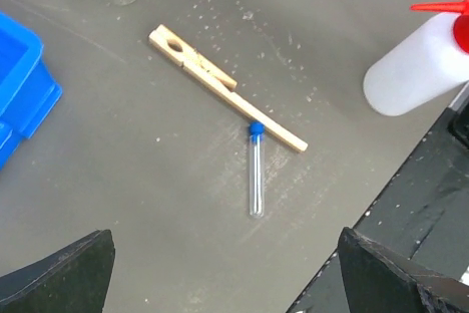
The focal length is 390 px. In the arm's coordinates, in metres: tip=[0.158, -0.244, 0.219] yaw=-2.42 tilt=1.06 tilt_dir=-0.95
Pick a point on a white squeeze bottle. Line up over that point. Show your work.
White squeeze bottle: at (444, 53)
Spot straight below the gripper: (188, 251)
Error right in the picture ≈ 0.187 m
Error up in the picture ≈ 0.149 m
Picture right, in the arm's axes = (cos(yaw), sin(yaw)) = (cos(-2.42), sin(-2.42)) = (-0.751, -0.661)
Picture up, in the arm's axes = (-sin(yaw), cos(yaw)) = (0.661, -0.751)
Move = error right * picture right + error up * picture up = 0.187 * (-0.751, -0.661) + 0.149 * (0.661, -0.751) = (-0.042, -0.236) m
New position = tip + move = (0.158, -0.244) + (-0.042, -0.236) = (0.116, -0.480) m
Length of the move = sqrt((-0.042)^2 + (-0.236)^2) = 0.240 m
Lined up already (within 0.02 m)? 0.240 >= 0.02, so no
